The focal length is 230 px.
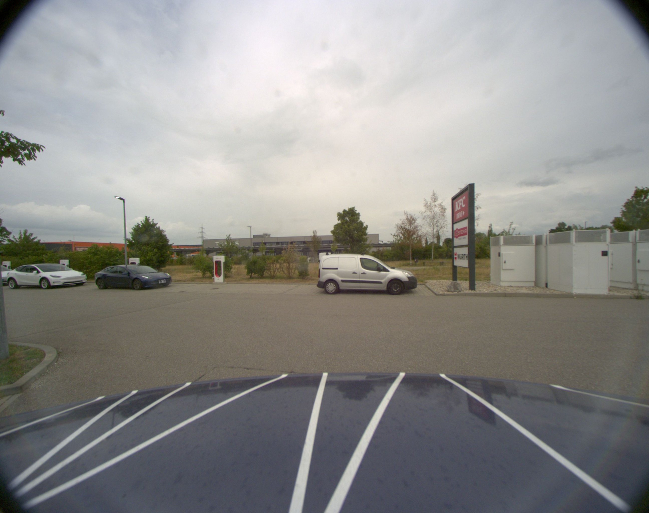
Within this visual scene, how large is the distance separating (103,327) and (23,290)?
16792 millimetres

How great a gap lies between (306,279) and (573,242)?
12707 millimetres

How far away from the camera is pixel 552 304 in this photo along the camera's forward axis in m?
7.73

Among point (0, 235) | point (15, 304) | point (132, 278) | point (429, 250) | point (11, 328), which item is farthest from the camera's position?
point (429, 250)

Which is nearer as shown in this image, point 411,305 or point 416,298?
point 411,305

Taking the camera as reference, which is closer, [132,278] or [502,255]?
[502,255]

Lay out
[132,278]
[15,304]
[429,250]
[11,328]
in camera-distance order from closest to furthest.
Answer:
[11,328] → [15,304] → [132,278] → [429,250]

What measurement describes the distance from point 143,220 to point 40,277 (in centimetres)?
973

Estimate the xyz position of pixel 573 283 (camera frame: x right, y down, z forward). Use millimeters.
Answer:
(8788, 876, 8091)

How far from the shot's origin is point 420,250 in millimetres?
33384

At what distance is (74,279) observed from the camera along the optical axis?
15.4 meters

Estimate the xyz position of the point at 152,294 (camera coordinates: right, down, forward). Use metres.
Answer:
(-9.26, 1.88, 12.16)

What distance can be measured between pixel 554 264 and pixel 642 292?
118 inches

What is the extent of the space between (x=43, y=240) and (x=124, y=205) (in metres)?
26.6

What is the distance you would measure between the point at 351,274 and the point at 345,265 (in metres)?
0.47

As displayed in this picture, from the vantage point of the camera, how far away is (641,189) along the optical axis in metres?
16.4

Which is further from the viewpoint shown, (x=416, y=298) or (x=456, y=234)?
(x=456, y=234)

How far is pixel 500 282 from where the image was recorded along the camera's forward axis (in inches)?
400

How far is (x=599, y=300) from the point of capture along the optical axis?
778cm

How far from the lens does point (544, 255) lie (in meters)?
9.51

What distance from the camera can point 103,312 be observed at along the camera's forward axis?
788 centimetres

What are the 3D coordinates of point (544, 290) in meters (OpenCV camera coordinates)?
(9.13, 1.29, 9.50)

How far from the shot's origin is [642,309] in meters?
6.71
